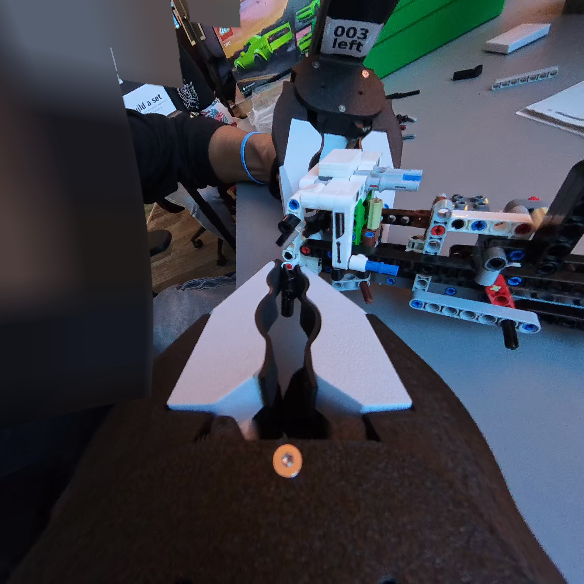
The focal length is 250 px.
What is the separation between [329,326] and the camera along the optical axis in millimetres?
89

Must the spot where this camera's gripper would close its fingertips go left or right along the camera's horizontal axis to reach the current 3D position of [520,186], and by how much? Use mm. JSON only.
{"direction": "right", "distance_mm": 184}

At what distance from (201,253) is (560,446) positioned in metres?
1.848

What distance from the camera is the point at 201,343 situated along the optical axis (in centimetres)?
8.2

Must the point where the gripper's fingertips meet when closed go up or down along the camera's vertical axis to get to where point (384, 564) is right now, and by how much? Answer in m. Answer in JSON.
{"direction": "down", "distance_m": 0.057}

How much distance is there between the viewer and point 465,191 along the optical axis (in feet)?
0.707

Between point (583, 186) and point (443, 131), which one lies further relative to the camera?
point (443, 131)

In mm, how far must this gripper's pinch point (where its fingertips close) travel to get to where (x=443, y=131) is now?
276

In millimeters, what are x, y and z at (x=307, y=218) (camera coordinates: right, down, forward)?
(9, -40, 134)

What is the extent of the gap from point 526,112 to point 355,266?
0.286 metres

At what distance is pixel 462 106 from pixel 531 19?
9.42 inches

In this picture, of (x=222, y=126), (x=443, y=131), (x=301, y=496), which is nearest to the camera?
(x=301, y=496)

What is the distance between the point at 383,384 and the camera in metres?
0.069

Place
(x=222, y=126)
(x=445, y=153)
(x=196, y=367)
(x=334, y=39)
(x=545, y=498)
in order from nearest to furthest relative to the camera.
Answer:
(x=196, y=367) < (x=545, y=498) < (x=334, y=39) < (x=445, y=153) < (x=222, y=126)

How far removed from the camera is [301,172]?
17.3 centimetres

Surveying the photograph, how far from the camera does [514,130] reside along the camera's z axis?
236 millimetres

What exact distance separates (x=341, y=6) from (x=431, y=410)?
0.230m

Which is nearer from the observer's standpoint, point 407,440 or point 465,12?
point 407,440

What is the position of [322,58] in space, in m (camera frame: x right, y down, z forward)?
(0.024, -0.183, 0.192)

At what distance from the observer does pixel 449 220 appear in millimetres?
111

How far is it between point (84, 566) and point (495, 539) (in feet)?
0.214

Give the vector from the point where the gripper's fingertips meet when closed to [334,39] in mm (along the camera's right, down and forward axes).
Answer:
(32, -169, 27)

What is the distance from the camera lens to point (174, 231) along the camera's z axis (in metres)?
2.157

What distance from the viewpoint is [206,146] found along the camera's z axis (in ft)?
1.180

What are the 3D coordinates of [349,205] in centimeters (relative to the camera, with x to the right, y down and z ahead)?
(2.6, -3.9, 10.9)

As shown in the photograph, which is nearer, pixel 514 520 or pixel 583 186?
pixel 514 520

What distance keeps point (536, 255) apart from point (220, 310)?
0.440ft
